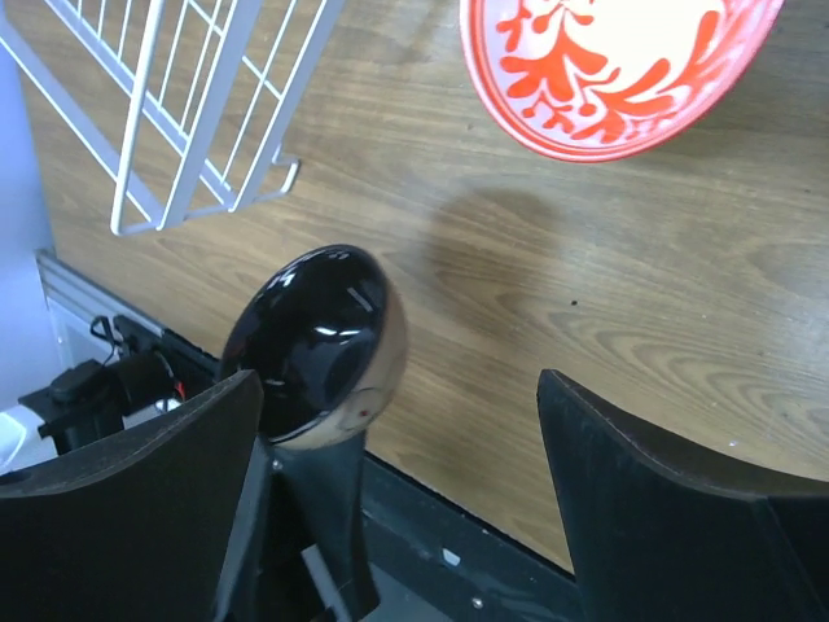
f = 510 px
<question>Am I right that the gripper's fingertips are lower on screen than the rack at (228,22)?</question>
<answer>yes</answer>
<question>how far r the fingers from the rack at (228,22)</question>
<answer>7.3 inches</answer>
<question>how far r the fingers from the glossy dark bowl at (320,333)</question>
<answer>5.9 inches</answer>
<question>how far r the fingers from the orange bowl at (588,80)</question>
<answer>6.5 inches</answer>
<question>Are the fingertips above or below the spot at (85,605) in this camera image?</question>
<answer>above</answer>
